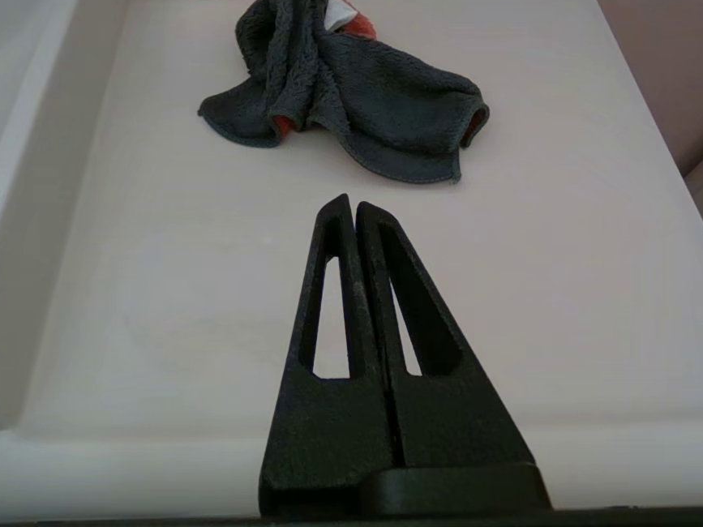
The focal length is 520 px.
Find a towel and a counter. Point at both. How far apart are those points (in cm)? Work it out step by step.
Towel: at (343, 85), depth: about 32.1 cm
Counter: at (190, 291), depth: about 28.8 cm
Offset in the image plane: about 15.0 cm
Depth offset = 32.1 - 28.8 = 3.3 cm
Total distance = sqrt(offset in the image plane^2 + depth offset^2) = sqrt(15.0^2 + 3.3^2) = 15.4 cm
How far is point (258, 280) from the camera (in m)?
0.290
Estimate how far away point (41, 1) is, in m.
0.377
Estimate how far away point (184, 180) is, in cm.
32.6
